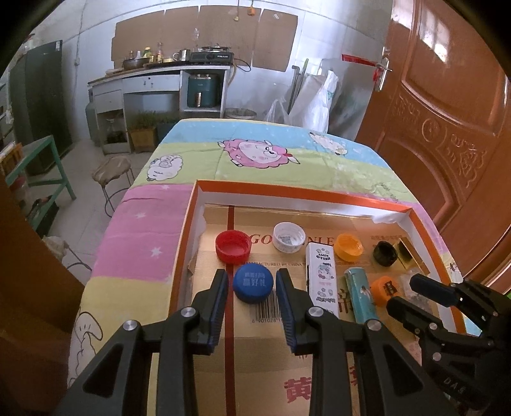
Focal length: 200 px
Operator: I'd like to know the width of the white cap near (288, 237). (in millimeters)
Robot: 31mm
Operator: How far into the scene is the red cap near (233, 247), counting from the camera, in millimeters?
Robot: 165mm
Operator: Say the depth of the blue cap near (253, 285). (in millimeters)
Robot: 135mm
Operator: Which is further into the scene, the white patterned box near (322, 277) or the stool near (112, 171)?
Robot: The stool
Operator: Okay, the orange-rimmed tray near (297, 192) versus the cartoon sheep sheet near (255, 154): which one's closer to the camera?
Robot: The orange-rimmed tray
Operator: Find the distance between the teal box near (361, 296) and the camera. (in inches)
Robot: 5.5in
